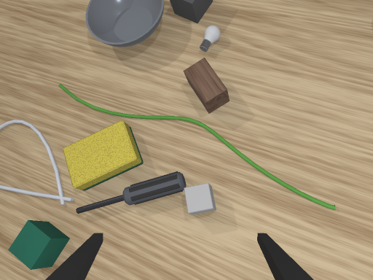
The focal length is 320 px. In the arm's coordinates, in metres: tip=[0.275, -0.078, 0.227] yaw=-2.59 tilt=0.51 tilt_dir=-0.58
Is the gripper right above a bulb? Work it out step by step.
Bulb: at (210, 37)
Spot straight below the gripper: (227, 237)
Gap right in the image ≈ -0.013 m
Gap up in the image ≈ 0.252 m
Image right, in the arm's axes = (cos(yaw), sin(yaw)) = (cos(-2.59), sin(-2.59)) = (-0.852, -0.524)
Image up, in the arm's axes = (-sin(yaw), cos(yaw)) = (0.524, -0.852)
Move = gap right × image right + gap up × image up = -0.013 × (-0.852, -0.524) + 0.252 × (0.524, -0.852) = (0.143, -0.208) m
Goal = tip + move = (0.275, -0.078) + (0.143, -0.208) = (0.418, -0.286) m
Distance to move = √(0.143² + (-0.208)²) = 0.252 m
Lined up (within 0.02 m)? 0.252 ≥ 0.02, so no
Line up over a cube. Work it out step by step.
Cube: at (200, 199)
Spot straight below the gripper: (227, 237)
Gap right in the image ≈ -0.026 m
Gap up in the image ≈ 0.040 m
Image right, in the arm's axes = (cos(yaw), sin(yaw)) = (cos(-2.59), sin(-2.59)) = (-0.852, -0.524)
Image up, in the arm's axes = (-sin(yaw), cos(yaw)) = (0.524, -0.852)
Move = gap right × image right + gap up × image up = -0.026 × (-0.852, -0.524) + 0.040 × (0.524, -0.852) = (0.043, -0.020) m
Goal = tip + move = (0.275, -0.078) + (0.043, -0.020) = (0.318, -0.098) m
Distance to move = √(0.043² + (-0.020)²) = 0.047 m
Lined up to begin with (within 0.02 m)? 0.047 ≥ 0.02, so no
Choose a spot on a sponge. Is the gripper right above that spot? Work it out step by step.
Sponge: at (102, 156)
Spot straight below the gripper: (227, 237)
Gap right in the image ≈ -0.148 m
Gap up in the image ≈ 0.095 m
Image right, in the arm's axes = (cos(yaw), sin(yaw)) = (cos(-2.59), sin(-2.59)) = (-0.852, -0.524)
Image up, in the arm's axes = (-sin(yaw), cos(yaw)) = (0.524, -0.852)
Move = gap right × image right + gap up × image up = -0.148 × (-0.852, -0.524) + 0.095 × (0.524, -0.852) = (0.176, -0.003) m
Goal = tip + move = (0.275, -0.078) + (0.176, -0.003) = (0.451, -0.081) m
Distance to move = √(0.176² + (-0.003)²) = 0.176 m
Lined up (within 0.02 m)? 0.176 ≥ 0.02, so no
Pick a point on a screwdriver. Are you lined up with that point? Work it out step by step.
Screwdriver: at (144, 191)
Spot straight below the gripper: (227, 237)
Gap right in the image ≈ -0.094 m
Gap up in the image ≈ 0.051 m
Image right, in the arm's axes = (cos(yaw), sin(yaw)) = (cos(-2.59), sin(-2.59)) = (-0.852, -0.524)
Image up, in the arm's axes = (-sin(yaw), cos(yaw)) = (0.524, -0.852)
Move = gap right × image right + gap up × image up = -0.094 × (-0.852, -0.524) + 0.051 × (0.524, -0.852) = (0.107, 0.006) m
Goal = tip + move = (0.275, -0.078) + (0.107, 0.006) = (0.382, -0.072) m
Distance to move = √(0.107² + 0.006²) = 0.107 m
Lined up (within 0.02 m)? 0.107 ≥ 0.02, so no
